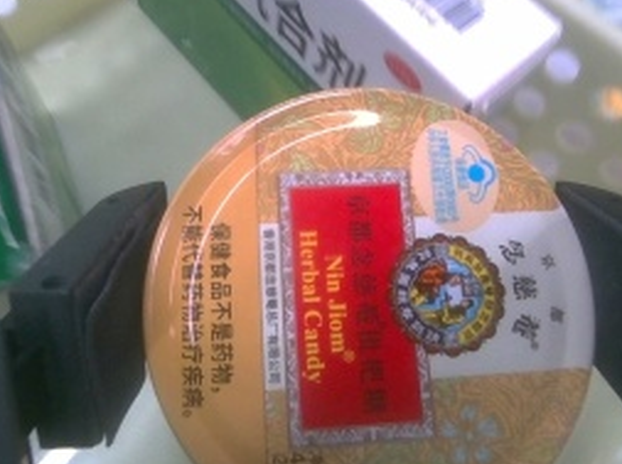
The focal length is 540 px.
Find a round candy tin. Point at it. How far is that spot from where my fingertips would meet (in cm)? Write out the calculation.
Where the fingertips would meet: pixel (353, 217), depth ≈ 11.4 cm
Round candy tin: pixel (370, 305), depth ≈ 6.9 cm
Ahead = object depth - fingertip depth = 6.9 - 11.4 = -4.5 cm
Right of the fingertips ≈ -0.1 cm
Down from the fingertips ≈ 0.9 cm
Distance = sqrt(ahead^2 + right^2 + down^2) = sqrt((-4.5)^2 + (-0.1)^2 + 0.9^2) = 4.6 cm
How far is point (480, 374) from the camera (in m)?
0.069
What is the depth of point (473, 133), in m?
0.076
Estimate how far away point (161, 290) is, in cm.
6.9
